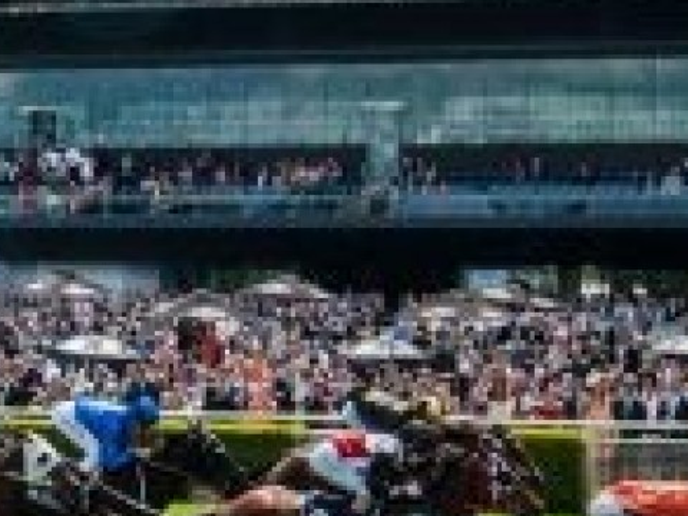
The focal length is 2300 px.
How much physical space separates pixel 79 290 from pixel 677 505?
23.5 metres

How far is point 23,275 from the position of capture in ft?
130

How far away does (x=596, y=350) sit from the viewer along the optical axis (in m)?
25.7

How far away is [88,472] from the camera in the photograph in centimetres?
1262

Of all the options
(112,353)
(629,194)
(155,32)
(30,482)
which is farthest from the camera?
(155,32)

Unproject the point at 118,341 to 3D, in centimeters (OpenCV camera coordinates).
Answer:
(-270, 101, 2771)

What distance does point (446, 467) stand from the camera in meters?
11.0

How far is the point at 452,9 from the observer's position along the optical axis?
128ft

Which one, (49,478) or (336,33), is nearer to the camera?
(49,478)

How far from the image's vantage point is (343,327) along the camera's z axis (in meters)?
29.0

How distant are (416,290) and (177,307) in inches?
331

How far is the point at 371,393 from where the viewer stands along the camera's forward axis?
14000 mm

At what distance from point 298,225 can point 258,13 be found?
523 centimetres

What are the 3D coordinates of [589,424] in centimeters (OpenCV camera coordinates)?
(219, 149, 2038)

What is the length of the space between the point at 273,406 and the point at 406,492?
42.7ft

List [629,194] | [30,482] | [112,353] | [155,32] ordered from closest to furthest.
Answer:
[30,482], [112,353], [629,194], [155,32]

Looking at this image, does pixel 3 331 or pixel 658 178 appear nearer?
pixel 3 331

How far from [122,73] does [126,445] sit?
1127 inches

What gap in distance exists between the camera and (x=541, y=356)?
25767 millimetres

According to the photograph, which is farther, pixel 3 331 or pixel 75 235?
pixel 75 235

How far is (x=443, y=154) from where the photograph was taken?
127ft

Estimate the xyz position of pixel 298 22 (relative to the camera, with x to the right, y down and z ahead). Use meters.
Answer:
(-0.78, -4.10, 40.26)

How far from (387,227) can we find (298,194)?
5.81ft
